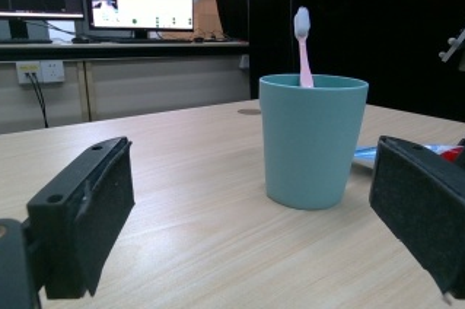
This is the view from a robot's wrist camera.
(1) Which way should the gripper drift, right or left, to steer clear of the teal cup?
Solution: left
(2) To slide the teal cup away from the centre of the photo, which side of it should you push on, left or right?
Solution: left
